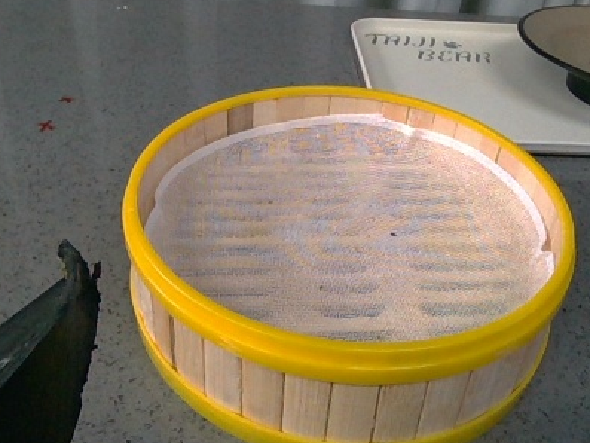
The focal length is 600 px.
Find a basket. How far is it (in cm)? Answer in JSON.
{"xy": [308, 393], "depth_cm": 21.7}
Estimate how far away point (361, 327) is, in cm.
27.3
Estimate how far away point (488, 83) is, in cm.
57.3
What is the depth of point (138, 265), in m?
0.249
